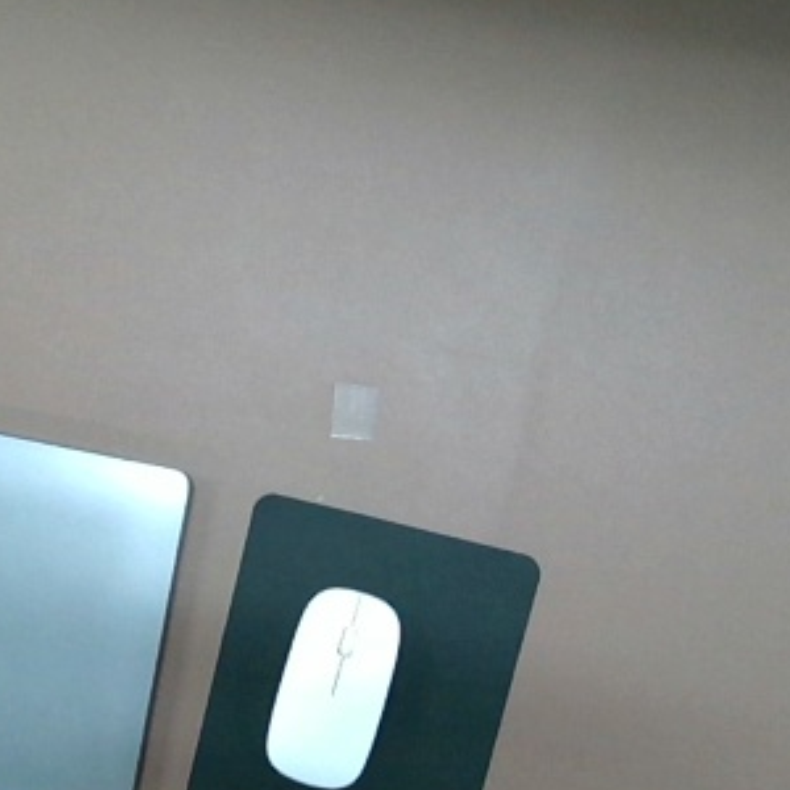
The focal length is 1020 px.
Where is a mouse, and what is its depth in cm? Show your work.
Location: (330, 685)
Endpoints: (306, 785), (361, 593)
Apparent size = √((361 − 306)² + (785 − 593)²) = 200 px
True size ≈ 11.5 cm
Distance from the camera = focal length × true size ÷ apparent size = 1020 × 11.5 ÷ 200 = 58.6 cm
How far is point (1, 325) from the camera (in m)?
0.582
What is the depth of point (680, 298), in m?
0.546
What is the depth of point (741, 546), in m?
0.553
